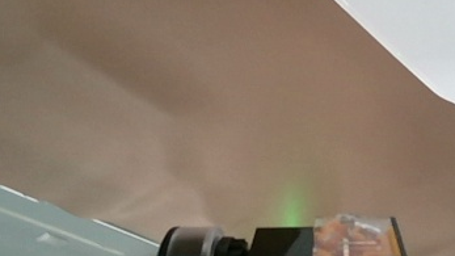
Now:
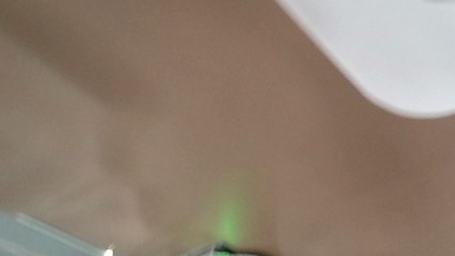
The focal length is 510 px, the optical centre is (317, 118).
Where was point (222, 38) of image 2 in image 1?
[278, 40]
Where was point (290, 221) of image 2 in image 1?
[354, 211]
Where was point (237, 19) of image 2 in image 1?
[293, 19]
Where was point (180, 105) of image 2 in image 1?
[240, 107]
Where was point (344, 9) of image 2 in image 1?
[411, 12]
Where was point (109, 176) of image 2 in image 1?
[176, 178]
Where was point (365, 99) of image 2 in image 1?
[426, 88]
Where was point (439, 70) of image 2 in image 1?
out of view
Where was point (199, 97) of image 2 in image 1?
[259, 98]
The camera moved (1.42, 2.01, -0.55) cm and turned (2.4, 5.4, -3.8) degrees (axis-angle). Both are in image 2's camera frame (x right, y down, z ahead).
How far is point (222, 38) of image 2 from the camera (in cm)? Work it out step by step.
Match in image 1: (278, 40)
Lens distortion: small
Corrected for the turn = (278, 40) rotated by (-2.4, -5.4, 3.8) degrees = (234, 57)
Shift in y = 57 − 38 = 19 px
Pixels from centre = 57 − 118 = -61 px
Depth = (focal length × move down − pixels from centre × move ahead) / shift = (510 × 2.01 − (-61) × (-0.55)) / 19 = (1025.1 − 33.55) / 19 = 991.55 / 19 = 52.2 cm
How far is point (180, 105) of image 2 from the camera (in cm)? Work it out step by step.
Match in image 1: (240, 107)
Lens distortion: small
Corrected for the turn = (240, 107) rotated by (-2.4, -5.4, 3.8) degrees = (190, 122)
Shift in y = 122 − 105 = 17 px
Pixels from centre = 122 − 118 = 4 px
Depth = (focal length × move down − pixels from centre × move ahead) / shift = (510 × 2.01 − 4 × (-0.55)) / 17 = (1025.1 − (-2.2)) / 17 = 1027.3 / 17 = 60.4 cm
